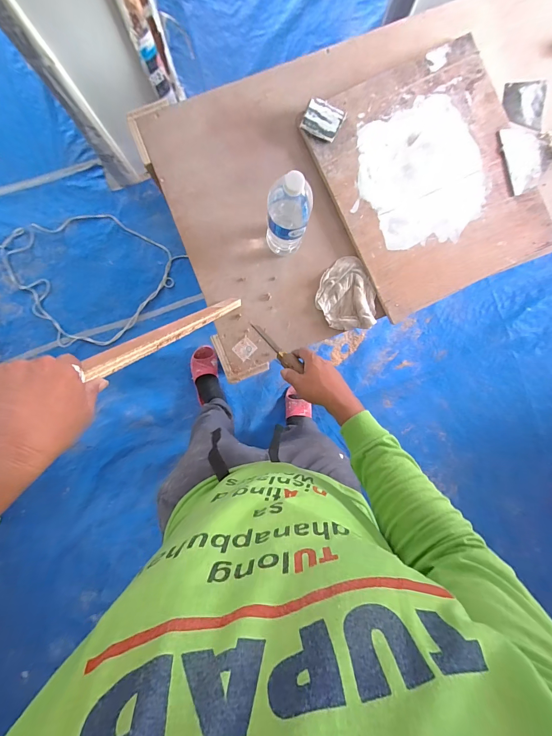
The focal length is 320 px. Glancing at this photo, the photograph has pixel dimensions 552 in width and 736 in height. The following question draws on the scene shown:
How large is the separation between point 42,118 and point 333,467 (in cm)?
181.3

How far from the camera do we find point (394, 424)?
4.824 ft

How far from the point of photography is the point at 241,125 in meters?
0.702

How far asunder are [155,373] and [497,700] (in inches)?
55.70

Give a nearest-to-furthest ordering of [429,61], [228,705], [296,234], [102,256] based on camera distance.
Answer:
[228,705]
[296,234]
[429,61]
[102,256]

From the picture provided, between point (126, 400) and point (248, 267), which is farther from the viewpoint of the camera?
point (126, 400)

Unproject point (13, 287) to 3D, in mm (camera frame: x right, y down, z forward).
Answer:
(-1137, -348, 1400)

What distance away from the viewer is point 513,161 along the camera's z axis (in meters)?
0.728

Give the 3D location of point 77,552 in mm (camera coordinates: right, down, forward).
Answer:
(-890, 829, 1452)

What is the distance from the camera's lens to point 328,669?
176 mm

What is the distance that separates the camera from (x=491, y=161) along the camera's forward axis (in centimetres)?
72.3

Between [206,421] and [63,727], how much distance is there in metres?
0.769

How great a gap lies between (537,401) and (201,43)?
2193 mm

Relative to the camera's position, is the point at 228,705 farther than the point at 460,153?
No

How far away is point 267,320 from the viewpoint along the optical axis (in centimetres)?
74.0

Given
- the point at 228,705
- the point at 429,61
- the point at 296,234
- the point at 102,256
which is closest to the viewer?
the point at 228,705

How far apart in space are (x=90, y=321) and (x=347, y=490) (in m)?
1.354

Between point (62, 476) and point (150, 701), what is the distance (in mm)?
1558

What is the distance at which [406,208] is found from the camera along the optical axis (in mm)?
719

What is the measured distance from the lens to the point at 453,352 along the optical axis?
4.900 feet

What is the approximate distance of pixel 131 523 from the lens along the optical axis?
1477mm

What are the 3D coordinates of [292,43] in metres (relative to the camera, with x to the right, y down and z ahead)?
(0.072, -1.384, 1.378)
